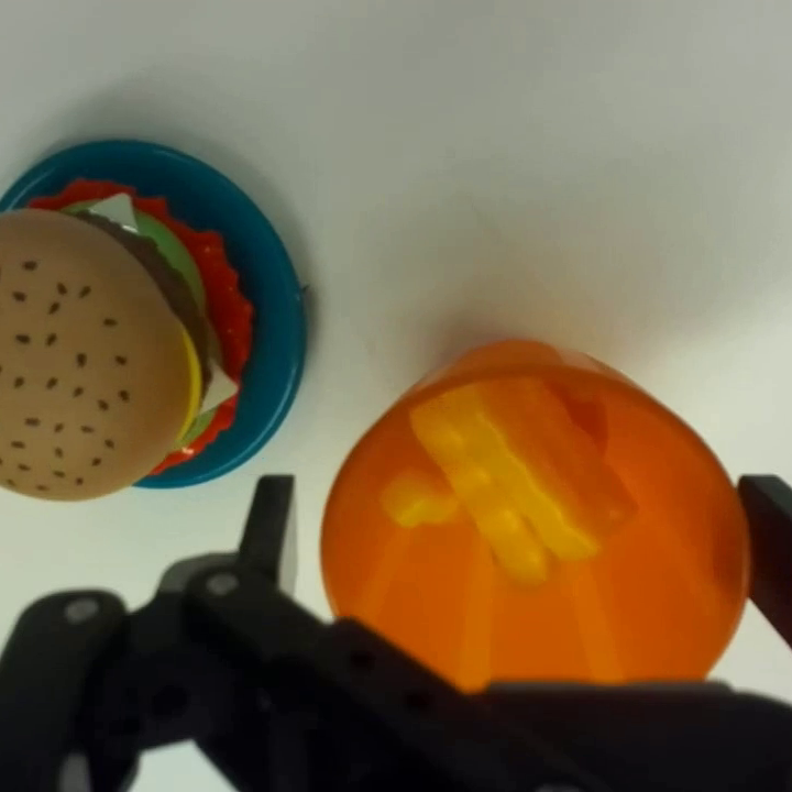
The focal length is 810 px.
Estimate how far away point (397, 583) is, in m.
0.178
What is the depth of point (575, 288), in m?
0.211
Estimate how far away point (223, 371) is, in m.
0.203
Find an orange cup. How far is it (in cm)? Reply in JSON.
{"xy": [538, 540], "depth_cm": 18.6}
